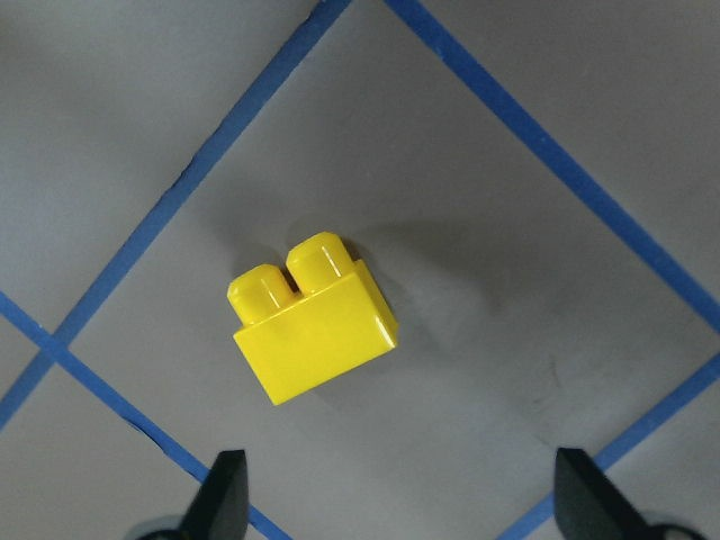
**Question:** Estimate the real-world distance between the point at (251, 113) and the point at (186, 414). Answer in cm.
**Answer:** 15.1 centimeters

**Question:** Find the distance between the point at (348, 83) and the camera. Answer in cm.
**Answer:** 22.4 centimeters

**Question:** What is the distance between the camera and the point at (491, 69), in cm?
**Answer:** 21.8 centimeters

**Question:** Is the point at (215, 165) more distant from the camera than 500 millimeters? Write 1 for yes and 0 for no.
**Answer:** 0

